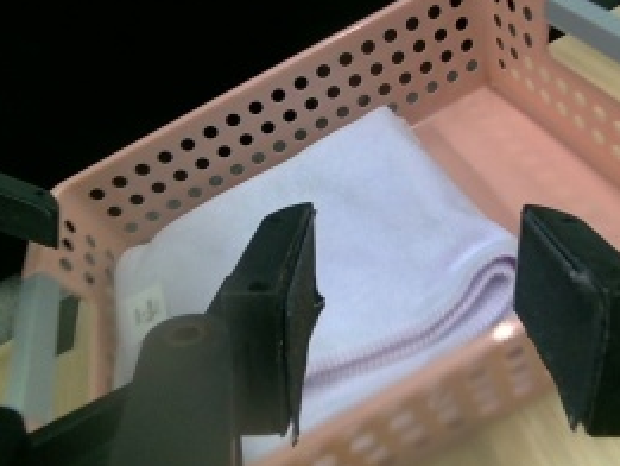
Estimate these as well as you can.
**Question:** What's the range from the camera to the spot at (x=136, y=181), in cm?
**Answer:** Close to 32.0 centimeters.

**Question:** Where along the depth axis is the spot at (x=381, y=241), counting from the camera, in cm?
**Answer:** The depth is 25.6 centimeters.

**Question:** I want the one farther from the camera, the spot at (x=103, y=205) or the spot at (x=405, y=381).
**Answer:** My answer is the spot at (x=103, y=205).

